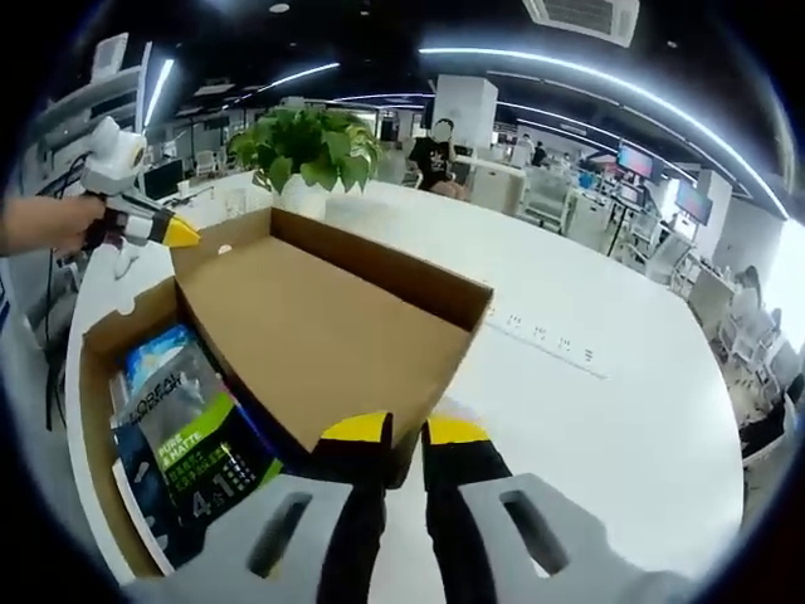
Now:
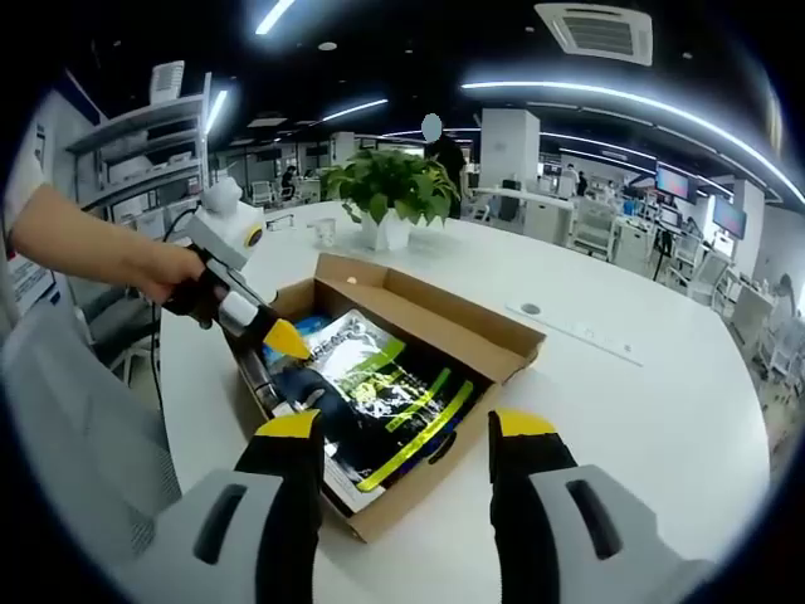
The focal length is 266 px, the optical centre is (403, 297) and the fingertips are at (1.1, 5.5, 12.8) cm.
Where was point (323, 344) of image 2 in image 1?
[157, 389]
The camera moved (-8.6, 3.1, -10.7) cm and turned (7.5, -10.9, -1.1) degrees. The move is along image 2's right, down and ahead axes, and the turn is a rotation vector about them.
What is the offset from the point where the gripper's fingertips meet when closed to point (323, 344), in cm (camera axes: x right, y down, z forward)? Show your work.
Match in image 1: (157, 389)
Lens distortion: too large to triangulate
Depth ~ 25.4 cm
Right of the camera ~ -7.9 cm
Down from the camera ~ 4.6 cm
Offset = (right, down, depth) - fingertips = (-7.9, 4.6, 25.4) - (1.1, 5.5, 12.8) = (-9.0, -0.9, 12.6) cm
Would the fingertips close on that exact spot? no
